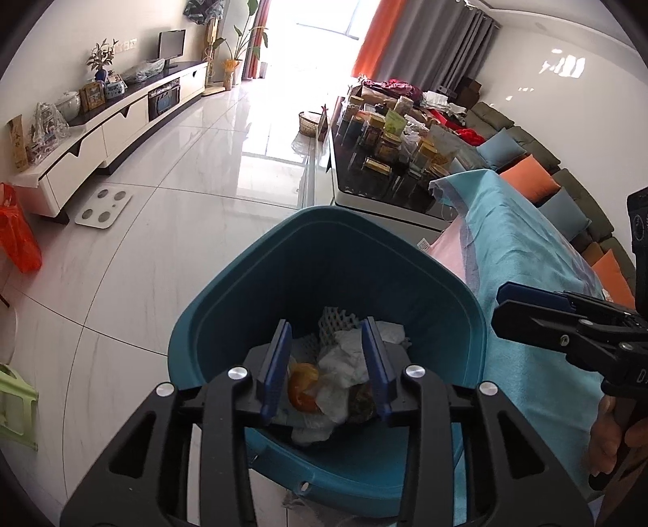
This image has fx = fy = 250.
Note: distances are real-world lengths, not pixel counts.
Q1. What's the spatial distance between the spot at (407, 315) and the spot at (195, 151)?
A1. 1589 millimeters.

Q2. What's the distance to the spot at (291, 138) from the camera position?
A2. 1698 millimeters.

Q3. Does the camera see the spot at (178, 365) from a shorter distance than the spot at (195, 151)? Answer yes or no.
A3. Yes.

